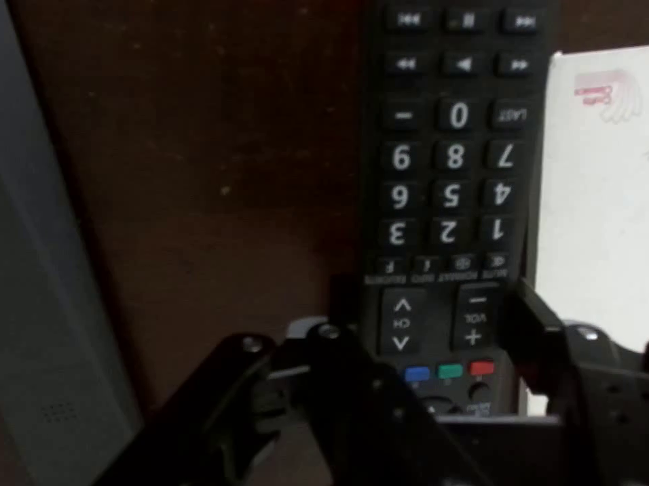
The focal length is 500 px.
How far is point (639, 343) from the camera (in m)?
0.222
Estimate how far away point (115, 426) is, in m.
0.189
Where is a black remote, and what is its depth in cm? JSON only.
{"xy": [457, 53], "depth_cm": 12.1}
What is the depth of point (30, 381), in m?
0.174
